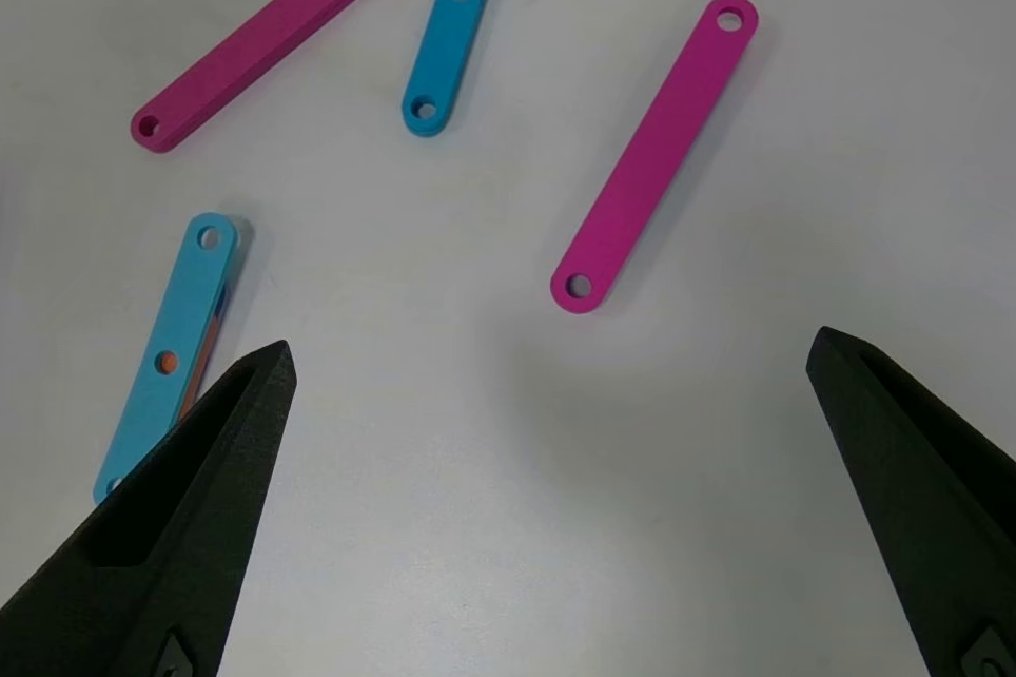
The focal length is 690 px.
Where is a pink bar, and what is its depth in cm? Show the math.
Pixel: (711, 52)
Edges: (631, 140), (679, 168)
Apparent span = sqrt((679 - 631)**2 + (168 - 140)**2) = 56 px
Real span ~ 2.0 cm
Depth = focal length * real span / apparent span = 690 * 2.0 / 56 = 24.6 cm
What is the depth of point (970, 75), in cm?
24.6
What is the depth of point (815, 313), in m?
0.242
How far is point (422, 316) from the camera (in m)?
0.259
